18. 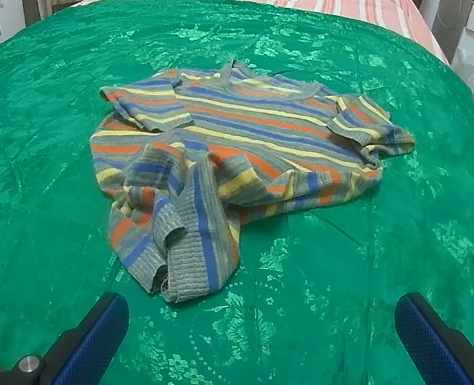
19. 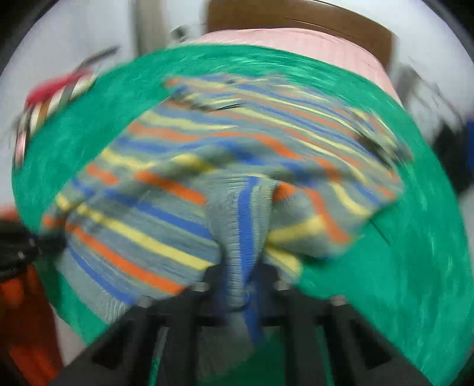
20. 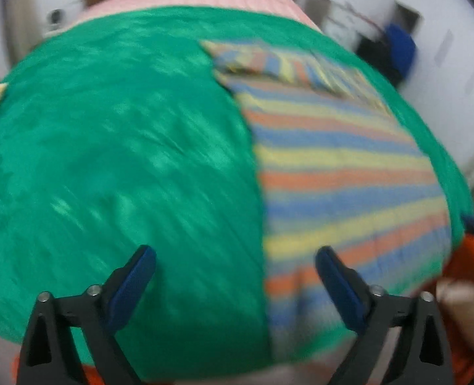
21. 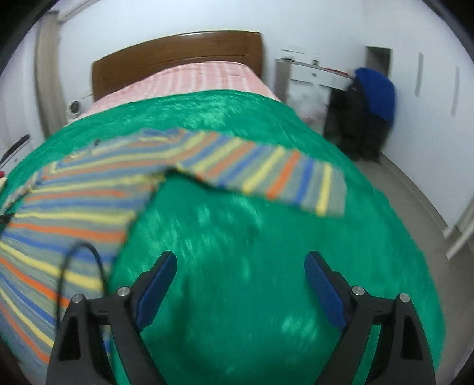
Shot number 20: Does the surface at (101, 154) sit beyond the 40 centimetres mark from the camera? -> Nope
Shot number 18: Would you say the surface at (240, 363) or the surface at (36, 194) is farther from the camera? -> The surface at (36, 194), it's more distant.
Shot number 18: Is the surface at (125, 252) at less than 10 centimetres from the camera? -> Nope
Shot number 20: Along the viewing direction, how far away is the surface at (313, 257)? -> The camera is 16.5 centimetres from the surface at (313, 257).
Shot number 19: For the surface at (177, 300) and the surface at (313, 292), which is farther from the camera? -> Looks like the surface at (313, 292).
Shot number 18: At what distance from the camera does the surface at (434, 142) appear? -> The depth is 42.1 centimetres.
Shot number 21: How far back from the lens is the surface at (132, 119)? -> The depth is 51.3 centimetres.
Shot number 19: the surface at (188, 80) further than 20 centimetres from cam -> Yep
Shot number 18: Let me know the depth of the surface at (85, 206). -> Roughly 30.3 centimetres from the viewpoint.
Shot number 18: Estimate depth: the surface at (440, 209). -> It's roughly 32.4 centimetres from the lens.
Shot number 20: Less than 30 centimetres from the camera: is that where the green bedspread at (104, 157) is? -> Yep
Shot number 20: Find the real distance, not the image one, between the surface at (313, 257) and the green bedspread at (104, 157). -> It comes to 22.4 centimetres.
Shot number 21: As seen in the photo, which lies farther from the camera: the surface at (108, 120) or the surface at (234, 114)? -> the surface at (108, 120)
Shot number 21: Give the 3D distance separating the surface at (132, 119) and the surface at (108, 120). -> Looks like 18.4 centimetres.
